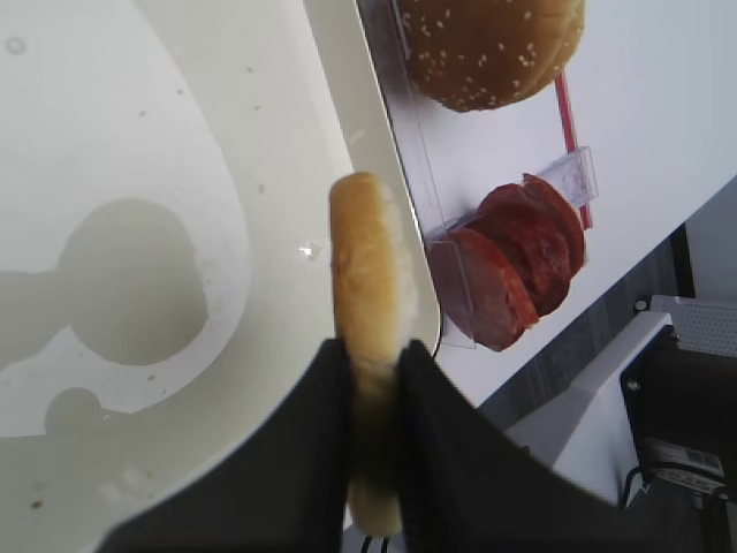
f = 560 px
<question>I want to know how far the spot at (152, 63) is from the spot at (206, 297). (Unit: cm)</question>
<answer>9.0</answer>
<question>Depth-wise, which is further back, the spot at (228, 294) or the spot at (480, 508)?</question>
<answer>spot at (228, 294)</answer>
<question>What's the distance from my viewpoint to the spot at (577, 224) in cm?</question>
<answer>28.4</answer>
